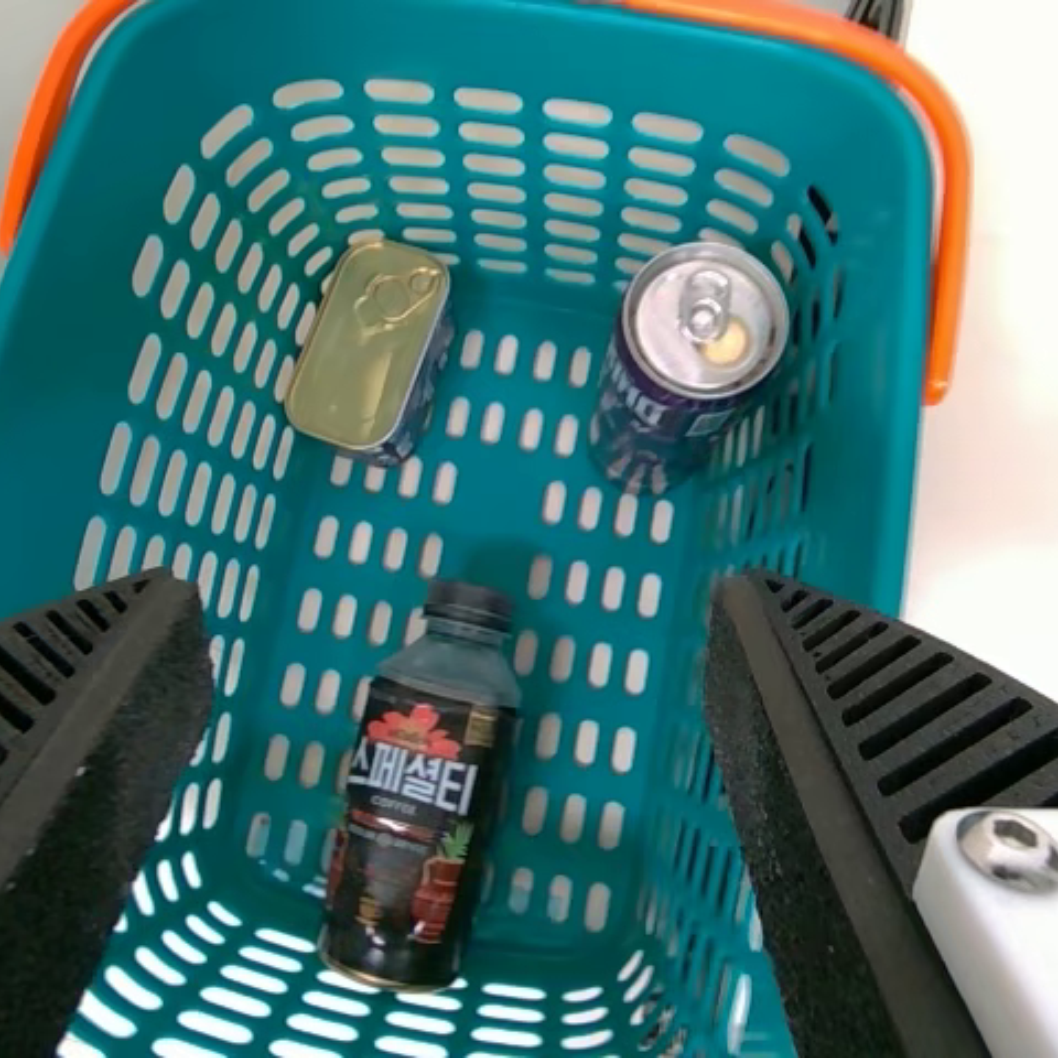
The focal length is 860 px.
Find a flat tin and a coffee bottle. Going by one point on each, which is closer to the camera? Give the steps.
Flat tin: at (369, 344), depth ≈ 39.3 cm
Coffee bottle: at (404, 893), depth ≈ 33.3 cm
Depths: 33.3 < 39.3
Closer to the camera: coffee bottle
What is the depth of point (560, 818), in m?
0.401
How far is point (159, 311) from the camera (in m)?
0.301
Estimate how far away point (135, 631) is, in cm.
10.2
